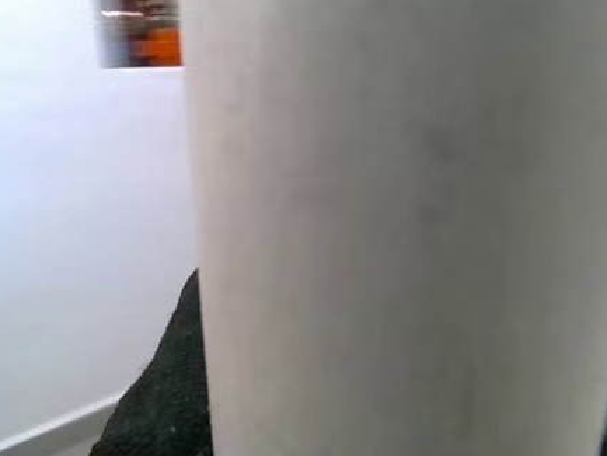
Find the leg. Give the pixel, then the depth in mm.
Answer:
[438, 246], 52 mm

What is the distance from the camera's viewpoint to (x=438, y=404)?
57 millimetres

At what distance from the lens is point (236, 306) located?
61mm

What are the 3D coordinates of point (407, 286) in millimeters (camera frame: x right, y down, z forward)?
(10, 5, 53)

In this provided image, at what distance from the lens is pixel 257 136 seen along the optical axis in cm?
5.4

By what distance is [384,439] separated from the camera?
5.9 cm

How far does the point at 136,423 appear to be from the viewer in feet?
0.209

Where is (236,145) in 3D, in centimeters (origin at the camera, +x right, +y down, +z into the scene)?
(-0.6, -0.8, 5.6)

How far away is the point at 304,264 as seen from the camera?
2.16 inches

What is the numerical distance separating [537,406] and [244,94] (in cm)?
4.3

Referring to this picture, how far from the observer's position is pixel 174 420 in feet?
0.209

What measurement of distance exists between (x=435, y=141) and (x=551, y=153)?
1.0 cm

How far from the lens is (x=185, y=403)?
0.212 feet
